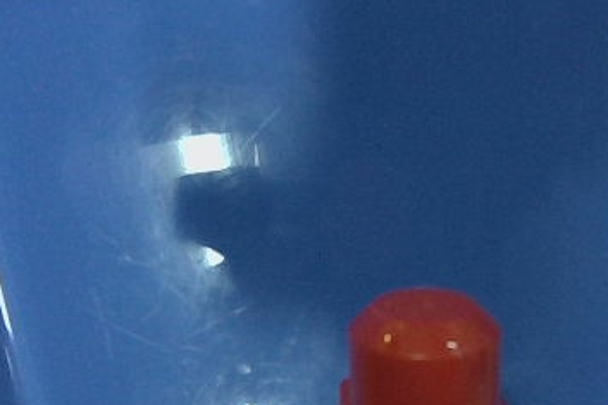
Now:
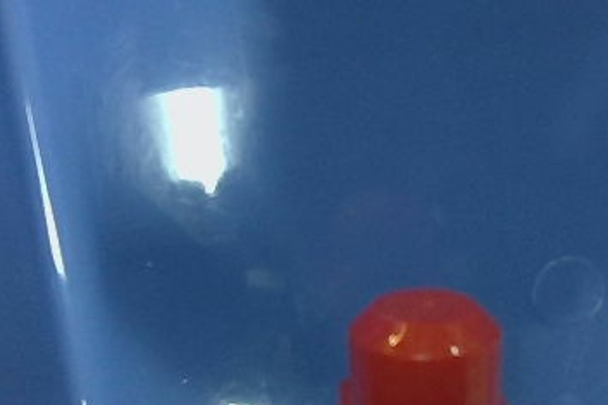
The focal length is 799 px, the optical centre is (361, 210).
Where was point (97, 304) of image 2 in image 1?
[45, 344]
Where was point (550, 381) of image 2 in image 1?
hidden
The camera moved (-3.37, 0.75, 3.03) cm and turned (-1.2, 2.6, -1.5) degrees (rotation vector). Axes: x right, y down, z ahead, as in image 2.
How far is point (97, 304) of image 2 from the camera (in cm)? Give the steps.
Same point in image 1: (45, 344)
Lens distortion: small
Without the rotation = (45, 344) rotated by (1.2, -2.6, 1.5) degrees = (0, 320)
Shift in x = 0 - 97 = -97 px
Pixels from centre = 0 - 361 = -361 px
Depth = (focal length * move right - pixels from centre * move ahead) / shift = (799 * (-3.37) - (-361) * 3.03) / (-97) = (-2692.63 - (-1093.83)) / (-97) = -1598.8 / (-97) = 16.5 cm
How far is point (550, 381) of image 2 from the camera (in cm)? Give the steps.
Same point in image 1: hidden, so can't triangulate
Estimated depth: about 18.2 cm
